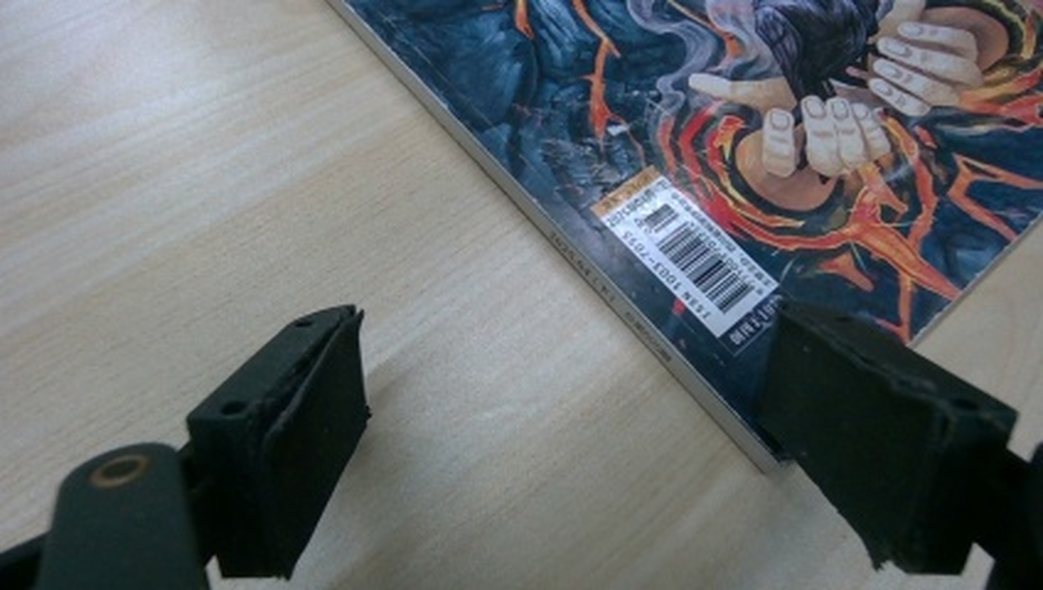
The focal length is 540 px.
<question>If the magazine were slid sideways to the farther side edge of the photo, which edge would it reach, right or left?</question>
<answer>left</answer>
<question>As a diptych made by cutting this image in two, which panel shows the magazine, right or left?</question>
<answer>right</answer>
